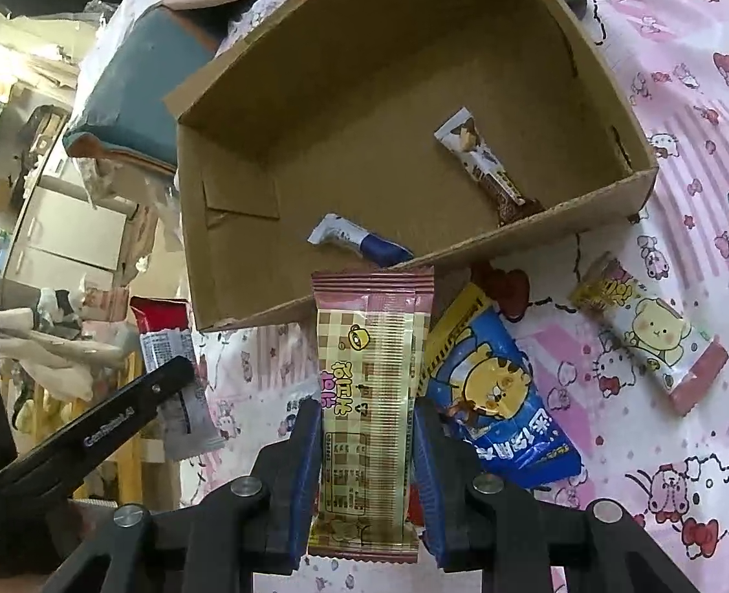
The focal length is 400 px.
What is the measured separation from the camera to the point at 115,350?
1.451 meters

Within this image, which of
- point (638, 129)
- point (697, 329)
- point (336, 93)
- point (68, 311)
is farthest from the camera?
point (68, 311)

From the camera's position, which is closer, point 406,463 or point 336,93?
point 406,463

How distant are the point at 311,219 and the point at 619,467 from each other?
0.947 feet

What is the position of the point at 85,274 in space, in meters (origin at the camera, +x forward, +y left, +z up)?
(2.131, 1.816, 0.160)

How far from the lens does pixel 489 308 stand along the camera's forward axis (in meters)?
0.210

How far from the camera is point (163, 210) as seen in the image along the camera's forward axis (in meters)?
0.779

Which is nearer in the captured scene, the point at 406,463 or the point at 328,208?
the point at 406,463

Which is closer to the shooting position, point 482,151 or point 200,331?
point 482,151

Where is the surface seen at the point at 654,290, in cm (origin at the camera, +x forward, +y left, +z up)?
(17.1, -15.4, 0.4)

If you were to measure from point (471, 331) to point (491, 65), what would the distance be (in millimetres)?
185

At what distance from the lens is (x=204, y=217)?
0.950 feet

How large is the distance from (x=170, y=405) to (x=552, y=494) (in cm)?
22.4

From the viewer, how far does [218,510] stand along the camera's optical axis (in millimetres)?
67

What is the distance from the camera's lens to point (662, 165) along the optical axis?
0.572 feet

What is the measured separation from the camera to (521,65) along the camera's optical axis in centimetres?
22.2

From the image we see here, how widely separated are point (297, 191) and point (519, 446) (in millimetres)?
274

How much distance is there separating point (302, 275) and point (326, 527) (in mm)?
248

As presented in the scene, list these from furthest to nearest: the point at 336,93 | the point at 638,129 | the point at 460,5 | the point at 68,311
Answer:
the point at 68,311
the point at 336,93
the point at 460,5
the point at 638,129

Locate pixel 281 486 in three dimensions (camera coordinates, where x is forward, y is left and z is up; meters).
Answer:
(0.079, 0.018, -0.041)

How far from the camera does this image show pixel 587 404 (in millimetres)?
180

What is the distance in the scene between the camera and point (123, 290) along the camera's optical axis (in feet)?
7.106

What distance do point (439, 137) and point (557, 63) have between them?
0.098 meters
